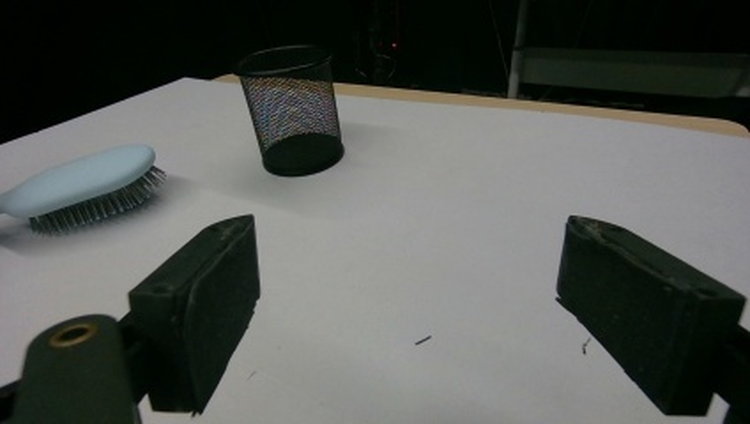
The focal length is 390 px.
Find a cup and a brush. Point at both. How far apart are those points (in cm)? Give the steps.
Cup: pixel (282, 73), depth ≈ 30.4 cm
Brush: pixel (94, 188), depth ≈ 30.4 cm
Difference in the image plane ≈ 17.5 cm
Depth difference = 30.4 - 30.4 = 0.0 cm
Distance = sqrt(difference in the image plane^2 + depth difference^2) = sqrt(17.5^2 + 0.0^2) = 17.5 cm
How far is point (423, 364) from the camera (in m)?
0.20
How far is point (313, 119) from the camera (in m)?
0.34
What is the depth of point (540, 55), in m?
1.55
